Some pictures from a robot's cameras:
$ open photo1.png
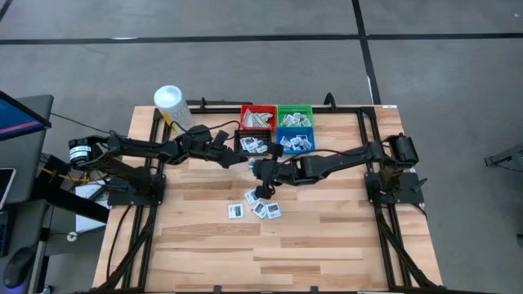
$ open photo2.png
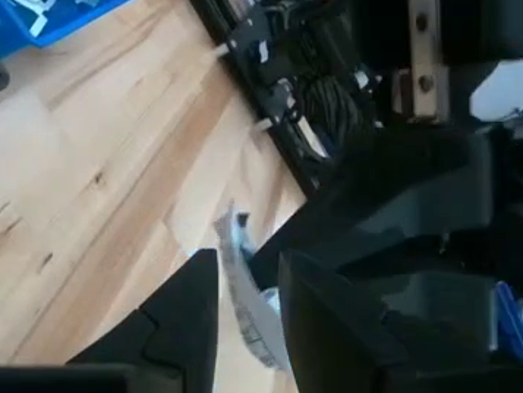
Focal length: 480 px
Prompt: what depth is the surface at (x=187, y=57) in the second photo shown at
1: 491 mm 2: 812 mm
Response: 1

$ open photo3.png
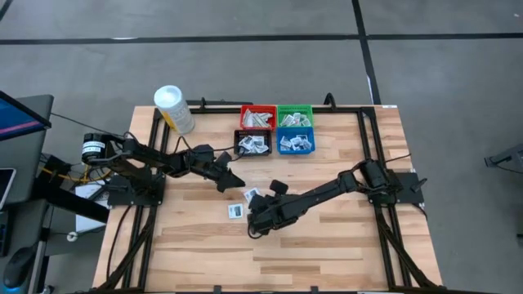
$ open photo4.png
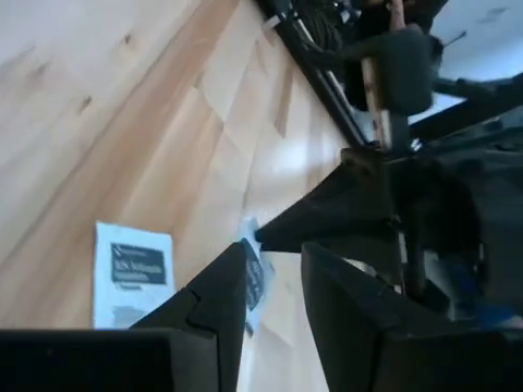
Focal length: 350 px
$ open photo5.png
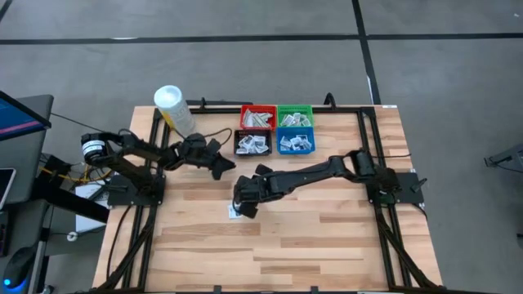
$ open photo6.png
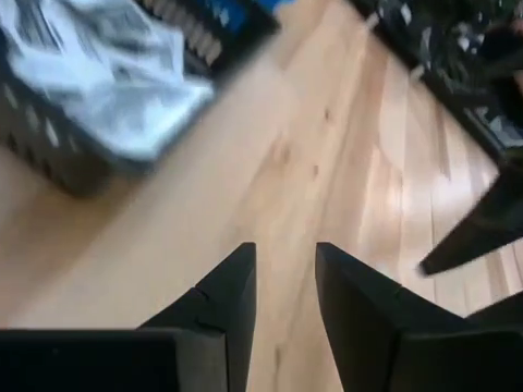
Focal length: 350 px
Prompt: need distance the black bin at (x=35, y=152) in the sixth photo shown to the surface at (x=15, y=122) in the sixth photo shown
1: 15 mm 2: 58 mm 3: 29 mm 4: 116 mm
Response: 1

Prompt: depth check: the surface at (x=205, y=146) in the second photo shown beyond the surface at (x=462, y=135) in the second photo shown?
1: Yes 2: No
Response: 1

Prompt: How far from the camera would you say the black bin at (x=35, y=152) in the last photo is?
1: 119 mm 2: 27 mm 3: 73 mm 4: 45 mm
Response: 1

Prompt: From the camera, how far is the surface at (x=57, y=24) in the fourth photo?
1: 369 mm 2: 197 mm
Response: 2

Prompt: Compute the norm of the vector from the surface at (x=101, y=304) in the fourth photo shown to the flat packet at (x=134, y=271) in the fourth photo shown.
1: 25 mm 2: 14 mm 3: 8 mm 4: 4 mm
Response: 1

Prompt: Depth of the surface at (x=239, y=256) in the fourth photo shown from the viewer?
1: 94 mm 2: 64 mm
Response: 1

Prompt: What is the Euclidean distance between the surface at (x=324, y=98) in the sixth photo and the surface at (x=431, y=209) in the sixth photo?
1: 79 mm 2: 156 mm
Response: 2

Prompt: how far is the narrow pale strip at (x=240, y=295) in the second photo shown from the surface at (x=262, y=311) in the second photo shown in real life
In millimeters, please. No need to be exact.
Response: 8 mm

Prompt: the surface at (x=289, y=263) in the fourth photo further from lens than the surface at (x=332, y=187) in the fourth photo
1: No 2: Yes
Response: 2

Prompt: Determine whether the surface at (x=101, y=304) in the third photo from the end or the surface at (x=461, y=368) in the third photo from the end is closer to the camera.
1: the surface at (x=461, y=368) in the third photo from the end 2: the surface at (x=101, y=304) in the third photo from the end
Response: 1

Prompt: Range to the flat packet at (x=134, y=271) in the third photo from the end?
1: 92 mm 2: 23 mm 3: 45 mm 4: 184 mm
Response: 4

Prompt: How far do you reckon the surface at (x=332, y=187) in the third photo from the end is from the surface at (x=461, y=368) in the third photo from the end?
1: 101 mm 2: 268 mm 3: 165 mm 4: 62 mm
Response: 3

